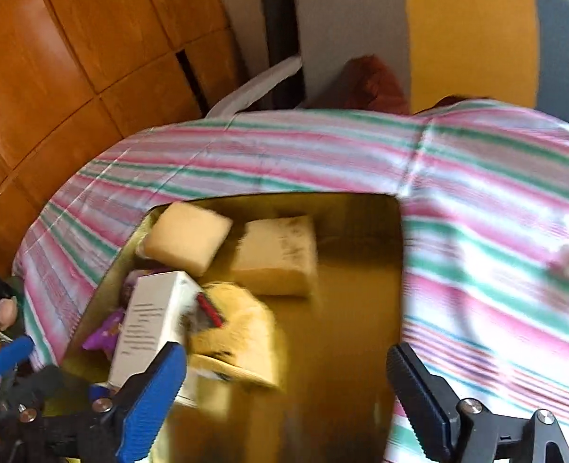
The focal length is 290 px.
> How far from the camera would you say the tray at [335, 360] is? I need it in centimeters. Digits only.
19.3
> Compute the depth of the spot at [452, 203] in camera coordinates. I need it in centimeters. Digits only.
26.4
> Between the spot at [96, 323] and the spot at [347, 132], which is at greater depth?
spot at [347, 132]
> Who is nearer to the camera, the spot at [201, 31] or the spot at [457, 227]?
spot at [457, 227]
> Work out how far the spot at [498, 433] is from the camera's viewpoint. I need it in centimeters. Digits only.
4.7
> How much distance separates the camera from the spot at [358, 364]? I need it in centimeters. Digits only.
18.6
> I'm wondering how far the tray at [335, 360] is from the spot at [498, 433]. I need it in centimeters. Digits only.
15.2
